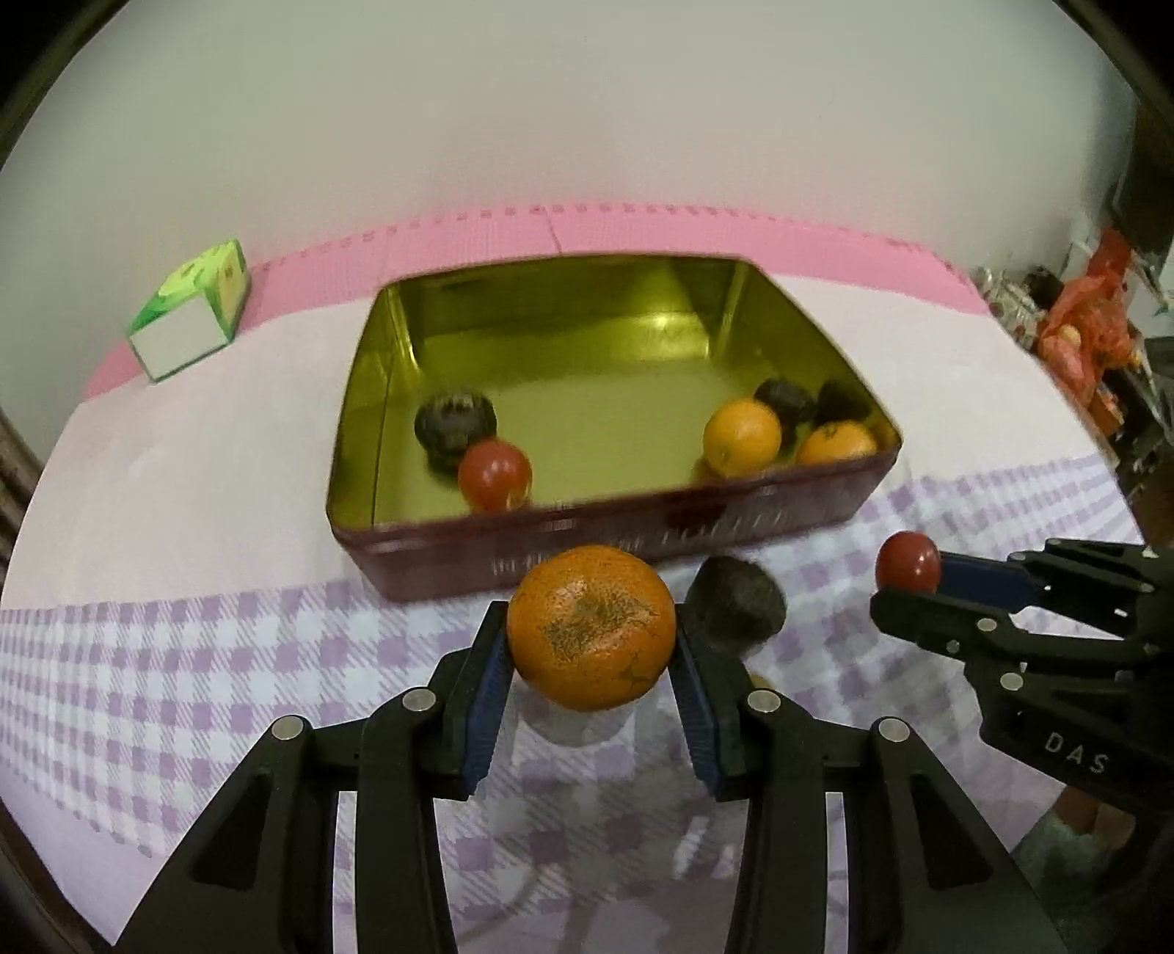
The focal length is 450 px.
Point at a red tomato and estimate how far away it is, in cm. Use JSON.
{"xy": [495, 475], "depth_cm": 17.4}
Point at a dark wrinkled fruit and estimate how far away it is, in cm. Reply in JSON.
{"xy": [458, 419], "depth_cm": 19.3}
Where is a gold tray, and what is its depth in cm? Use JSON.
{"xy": [605, 362], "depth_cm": 25.7}
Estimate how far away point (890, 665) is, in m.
0.16
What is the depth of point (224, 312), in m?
0.26
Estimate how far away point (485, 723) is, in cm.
8.0
